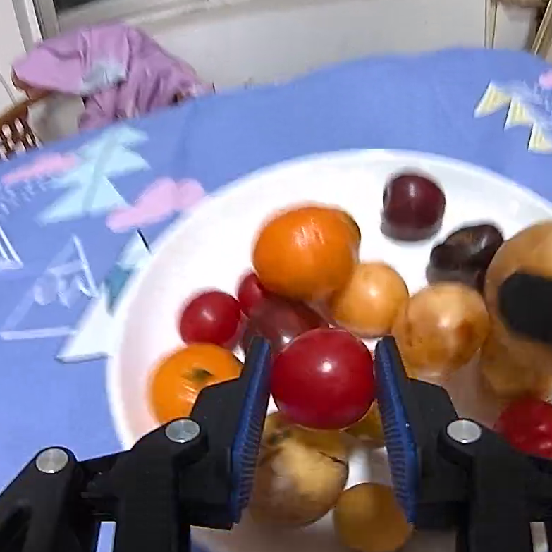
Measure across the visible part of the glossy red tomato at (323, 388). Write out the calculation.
Physical span ~ 2.9 cm
Opposite edges: (323, 327), (323, 431)
Span in pixels = 431 - 327 = 104 px
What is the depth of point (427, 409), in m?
0.09
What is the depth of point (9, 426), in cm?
18.5
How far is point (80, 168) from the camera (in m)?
0.37
